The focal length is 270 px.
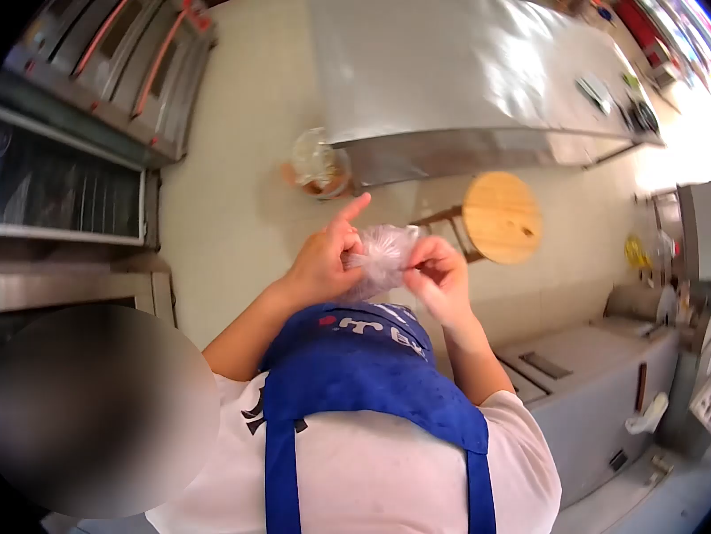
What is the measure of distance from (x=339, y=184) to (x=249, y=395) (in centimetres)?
107.4

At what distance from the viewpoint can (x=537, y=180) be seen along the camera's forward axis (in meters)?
1.181

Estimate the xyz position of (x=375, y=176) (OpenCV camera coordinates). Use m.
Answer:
(0.089, -0.419, 1.210)

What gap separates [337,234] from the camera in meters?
0.306

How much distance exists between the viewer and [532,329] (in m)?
1.206

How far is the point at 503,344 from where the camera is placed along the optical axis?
1.276m

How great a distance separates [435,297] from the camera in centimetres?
28.5

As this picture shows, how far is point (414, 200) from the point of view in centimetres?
135.9

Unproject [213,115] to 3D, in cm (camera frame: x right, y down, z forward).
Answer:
(-126.1, -131.6, 187.9)

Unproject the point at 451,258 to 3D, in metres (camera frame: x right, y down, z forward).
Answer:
(0.109, -0.010, 0.297)

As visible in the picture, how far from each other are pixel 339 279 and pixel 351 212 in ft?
0.264

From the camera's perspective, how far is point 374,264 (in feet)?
1.101

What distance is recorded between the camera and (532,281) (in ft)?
3.777

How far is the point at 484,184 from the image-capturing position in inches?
28.21
